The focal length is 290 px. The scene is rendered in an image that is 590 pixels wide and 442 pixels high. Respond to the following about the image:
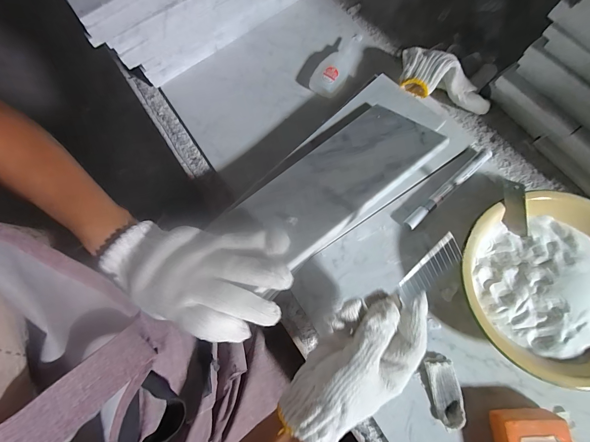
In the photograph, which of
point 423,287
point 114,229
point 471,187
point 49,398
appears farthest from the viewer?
point 471,187

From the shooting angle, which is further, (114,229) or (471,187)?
(471,187)

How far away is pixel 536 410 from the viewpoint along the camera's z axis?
11.80 inches

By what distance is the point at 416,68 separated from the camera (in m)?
0.373

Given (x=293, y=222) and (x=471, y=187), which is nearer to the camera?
(x=293, y=222)

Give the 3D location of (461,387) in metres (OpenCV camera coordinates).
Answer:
(0.181, 0.181, 0.318)

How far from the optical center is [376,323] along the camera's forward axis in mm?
243

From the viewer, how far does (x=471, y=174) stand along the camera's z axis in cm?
36.8

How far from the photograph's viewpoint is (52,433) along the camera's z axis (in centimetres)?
16.4

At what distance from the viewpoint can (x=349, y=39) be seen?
1.473ft

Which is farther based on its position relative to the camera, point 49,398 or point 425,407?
point 425,407

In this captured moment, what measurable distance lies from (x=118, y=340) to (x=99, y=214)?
0.416 ft

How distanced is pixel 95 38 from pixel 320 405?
0.447 meters

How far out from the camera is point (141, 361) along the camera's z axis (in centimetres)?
22.1

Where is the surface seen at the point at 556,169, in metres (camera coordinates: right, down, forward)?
(0.351, -0.069, 0.394)

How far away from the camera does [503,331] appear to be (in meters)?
0.311

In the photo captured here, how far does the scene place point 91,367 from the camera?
191mm

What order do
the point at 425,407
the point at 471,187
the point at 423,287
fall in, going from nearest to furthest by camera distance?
the point at 423,287 → the point at 425,407 → the point at 471,187

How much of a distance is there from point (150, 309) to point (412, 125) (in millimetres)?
318

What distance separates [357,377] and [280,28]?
0.490 metres

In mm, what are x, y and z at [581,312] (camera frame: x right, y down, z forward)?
(292, 94, 300)

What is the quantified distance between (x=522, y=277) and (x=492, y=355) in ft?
0.300

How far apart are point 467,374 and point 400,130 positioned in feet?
0.900
